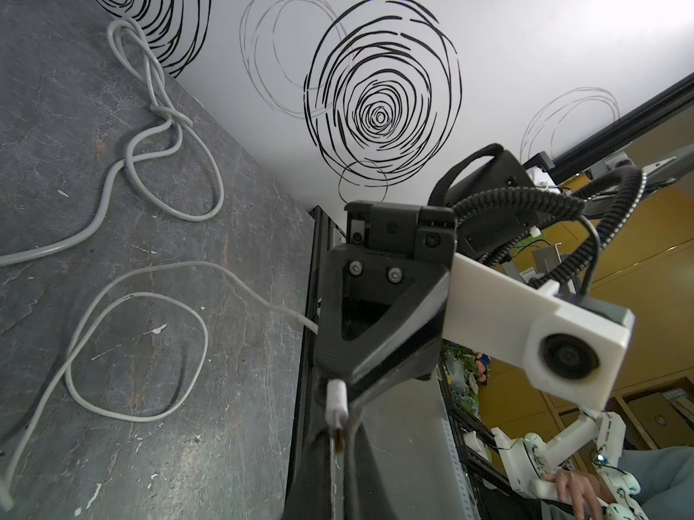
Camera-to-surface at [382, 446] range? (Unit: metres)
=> Roughly 0.469 metres.
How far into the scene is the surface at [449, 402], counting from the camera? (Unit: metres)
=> 0.780 metres.
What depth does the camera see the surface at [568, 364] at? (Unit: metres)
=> Its depth is about 0.132 metres.
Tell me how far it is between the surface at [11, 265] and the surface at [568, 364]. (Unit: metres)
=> They're about 0.366 metres apart.
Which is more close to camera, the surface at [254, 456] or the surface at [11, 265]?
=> The surface at [11, 265], by the look of it.
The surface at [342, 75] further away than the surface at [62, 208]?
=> Yes
